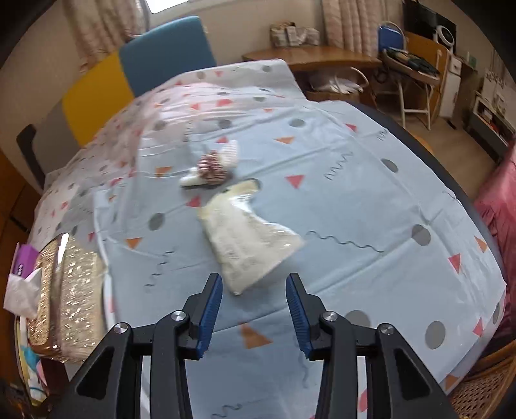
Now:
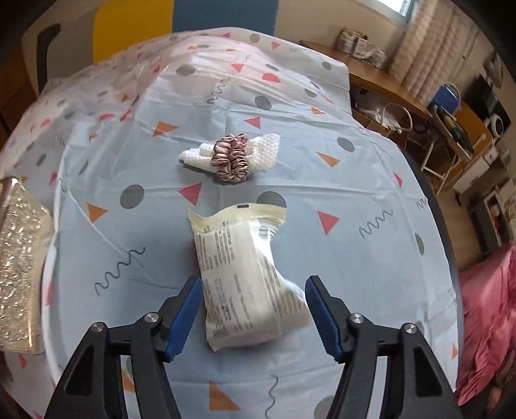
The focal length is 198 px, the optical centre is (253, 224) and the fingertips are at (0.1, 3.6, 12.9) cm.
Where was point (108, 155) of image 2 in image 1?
[130, 203]
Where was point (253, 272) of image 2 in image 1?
[242, 225]
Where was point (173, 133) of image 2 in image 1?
[170, 172]
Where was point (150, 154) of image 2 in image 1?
[159, 190]
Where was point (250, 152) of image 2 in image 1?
[221, 159]
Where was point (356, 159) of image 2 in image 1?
[309, 129]
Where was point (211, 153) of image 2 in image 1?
[197, 171]
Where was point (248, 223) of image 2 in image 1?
[230, 199]
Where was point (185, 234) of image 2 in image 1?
[199, 227]
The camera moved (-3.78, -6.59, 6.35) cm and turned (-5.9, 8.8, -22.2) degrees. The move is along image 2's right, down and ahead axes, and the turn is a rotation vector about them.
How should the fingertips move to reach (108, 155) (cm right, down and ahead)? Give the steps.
In image 1: (130, 203)
Lens distortion: large, but it has little effect on this depth
With the camera's turn undone = (130, 203) rotated by (5.9, -8.8, 22.2) degrees = (104, 120)
Disparity in y = 120 - 155 = -35 px
Pixels from centre = 120 - 224 = -104 px
Depth = (focal length · move down - pixels from centre · move ahead) / disparity = (198 · (-6.59) - (-104) · 6.35) / (-35) = (-1304.82 - (-660.4)) / (-35) = -644.42 / (-35) = 18.4 cm
Right of the camera ≈ -17.8 cm
Down from the camera ≈ -8.5 cm
From the fingertips = (right, down, depth) - fingertips = (-17.8, -8.5, 18.4) - (0.1, 3.6, 12.9) = (-17.9, -12.1, 5.5) cm
Between the fingers? no
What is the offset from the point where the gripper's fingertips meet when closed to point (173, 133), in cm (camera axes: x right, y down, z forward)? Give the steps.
In image 1: (170, 172)
Lens distortion: large, but it has little effect on this depth
With the camera's turn undone = (170, 172) rotated by (5.9, -8.8, 22.2) degrees = (162, 108)
Disparity in y = 108 - 133 = -25 px
Pixels from centre = 108 - 224 = -116 px
Depth = (focal length · move down - pixels from centre · move ahead) / disparity = (198 · (-6.59) - (-116) · 6.35) / (-25) = (-1304.82 - (-736.6)) / (-25) = -568.22 / (-25) = 22.7 cm
Right of the camera ≈ -10.6 cm
Down from the camera ≈ -12.1 cm
From the fingertips = (right, down, depth) - fingertips = (-10.6, -12.1, 22.7) - (0.1, 3.6, 12.9) = (-10.7, -15.7, 9.8) cm
Between the fingers? no
